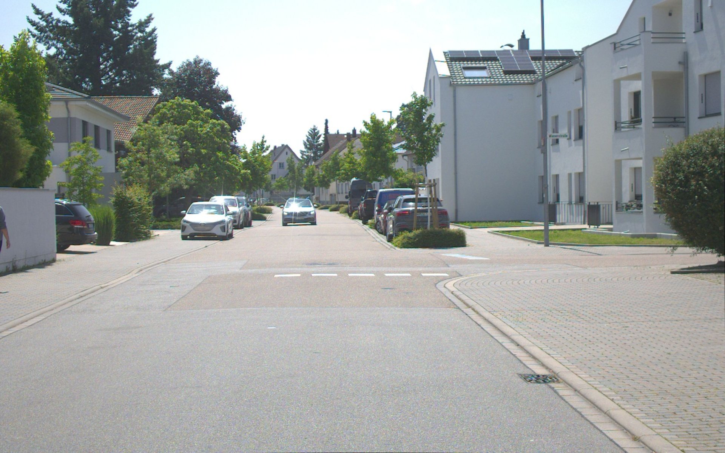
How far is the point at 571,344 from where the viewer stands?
1330 cm

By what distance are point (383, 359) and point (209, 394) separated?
8.46ft

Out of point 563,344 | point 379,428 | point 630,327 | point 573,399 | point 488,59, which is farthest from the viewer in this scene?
point 488,59

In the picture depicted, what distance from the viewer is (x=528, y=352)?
42.2 ft

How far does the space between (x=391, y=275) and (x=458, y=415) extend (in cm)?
1495

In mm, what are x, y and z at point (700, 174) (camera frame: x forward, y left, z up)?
(24042, -6326, 865)

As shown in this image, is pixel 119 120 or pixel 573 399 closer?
pixel 573 399

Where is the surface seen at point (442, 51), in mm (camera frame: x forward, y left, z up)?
(73267, -4675, 9566)

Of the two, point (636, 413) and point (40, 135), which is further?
point (40, 135)

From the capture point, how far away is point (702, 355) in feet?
39.8

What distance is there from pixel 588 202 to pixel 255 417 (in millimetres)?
50598

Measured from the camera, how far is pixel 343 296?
64.1 feet

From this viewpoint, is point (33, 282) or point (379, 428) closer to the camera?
point (379, 428)

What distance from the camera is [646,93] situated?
162 ft

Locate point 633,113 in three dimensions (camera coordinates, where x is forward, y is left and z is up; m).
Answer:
(50.11, -10.58, 4.16)

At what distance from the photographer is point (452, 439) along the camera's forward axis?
8.27m

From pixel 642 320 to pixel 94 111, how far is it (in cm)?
5206

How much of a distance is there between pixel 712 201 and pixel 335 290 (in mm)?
7748

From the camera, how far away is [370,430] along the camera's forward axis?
8663 millimetres

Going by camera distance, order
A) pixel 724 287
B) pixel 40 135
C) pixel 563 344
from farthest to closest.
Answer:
pixel 40 135 > pixel 724 287 > pixel 563 344

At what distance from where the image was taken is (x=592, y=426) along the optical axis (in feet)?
29.1

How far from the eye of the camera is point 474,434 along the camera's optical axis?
332 inches

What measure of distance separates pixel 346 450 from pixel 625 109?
132ft
